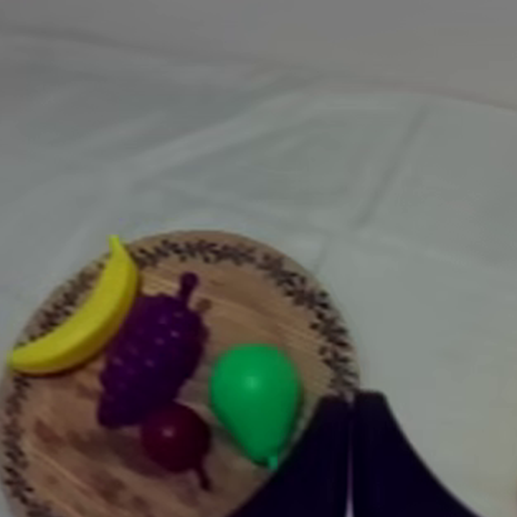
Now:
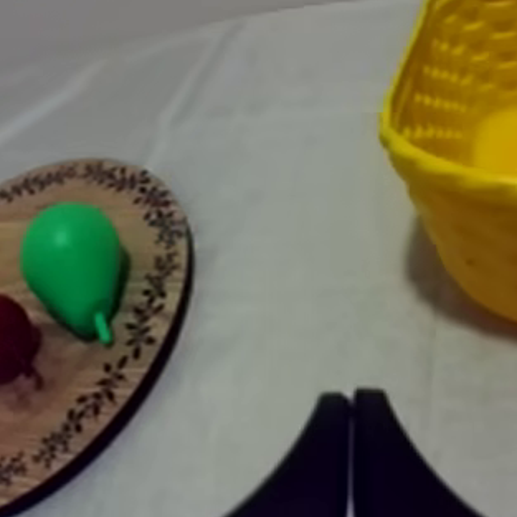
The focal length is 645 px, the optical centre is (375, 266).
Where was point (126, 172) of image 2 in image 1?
[305, 284]
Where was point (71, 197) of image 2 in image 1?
[248, 288]
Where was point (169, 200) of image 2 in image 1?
[345, 342]
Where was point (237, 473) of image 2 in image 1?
out of view
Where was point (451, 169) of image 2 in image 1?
out of view
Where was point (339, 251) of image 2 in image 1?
[478, 449]
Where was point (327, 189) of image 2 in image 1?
[483, 376]
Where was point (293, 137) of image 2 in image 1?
[464, 299]
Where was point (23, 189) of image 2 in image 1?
[198, 252]
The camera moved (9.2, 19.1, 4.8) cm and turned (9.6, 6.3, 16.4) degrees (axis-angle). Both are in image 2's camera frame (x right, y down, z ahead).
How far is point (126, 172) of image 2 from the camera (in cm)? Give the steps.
In image 1: (305, 284)
Lens distortion: too large to triangulate
Depth ≈ 44.6 cm
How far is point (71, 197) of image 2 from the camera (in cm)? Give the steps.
In image 1: (248, 288)
Lens distortion: too large to triangulate
Depth ≈ 44.6 cm
